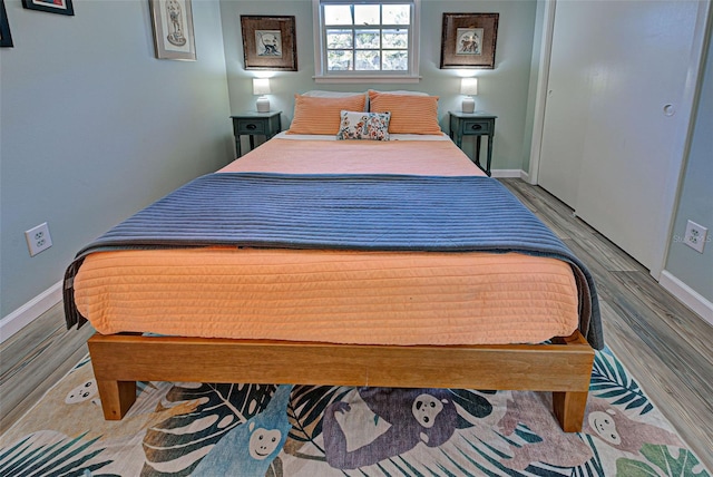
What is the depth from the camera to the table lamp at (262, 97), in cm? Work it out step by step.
Edge pixels: (260, 78), (262, 112)
Physical span parallel to the image plane ≈ 33.4 cm
Apparent span = √((262 − 260)² + (112 − 78)²) = 34 px
Focal length ≈ 450 px
Depth = focal length × physical span / apparent span = 450 × 33.4 / 34 = 442.1 cm
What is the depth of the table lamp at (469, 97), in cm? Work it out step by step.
Edge pixels: (469, 77), (468, 113)
Physical span parallel to the image plane ≈ 34.2 cm
Apparent span = √((469 − 468)² + (113 − 77)²) = 36 px
Depth = focal length × physical span / apparent span = 450 × 34.2 / 36 = 427.5 cm
